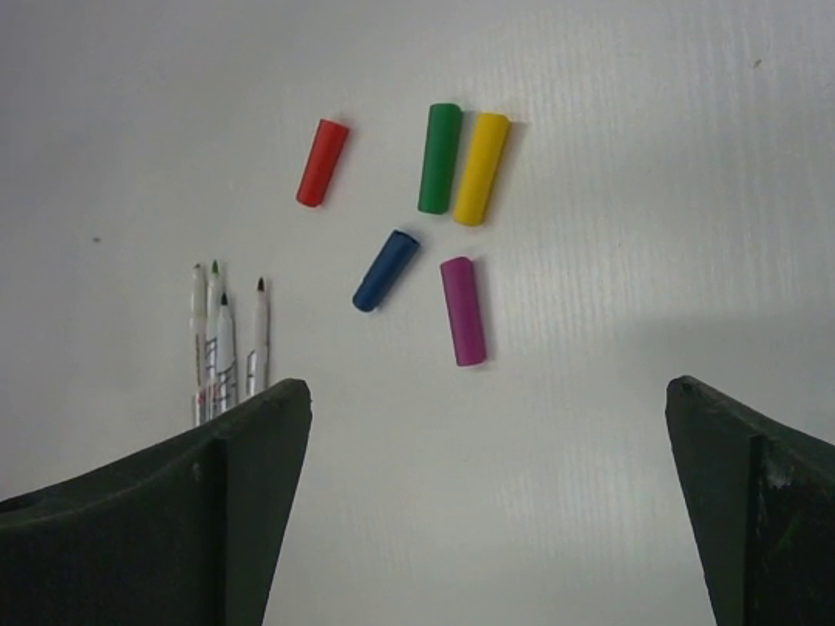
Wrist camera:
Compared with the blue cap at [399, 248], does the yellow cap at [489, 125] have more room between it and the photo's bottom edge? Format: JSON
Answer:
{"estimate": "yes"}
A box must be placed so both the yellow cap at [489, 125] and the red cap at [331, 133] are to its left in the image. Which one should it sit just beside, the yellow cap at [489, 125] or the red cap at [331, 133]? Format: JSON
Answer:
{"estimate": "the yellow cap"}
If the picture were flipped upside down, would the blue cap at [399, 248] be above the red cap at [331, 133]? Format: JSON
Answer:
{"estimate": "yes"}
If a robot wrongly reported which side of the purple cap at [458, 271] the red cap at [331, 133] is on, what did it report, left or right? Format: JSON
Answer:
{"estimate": "right"}
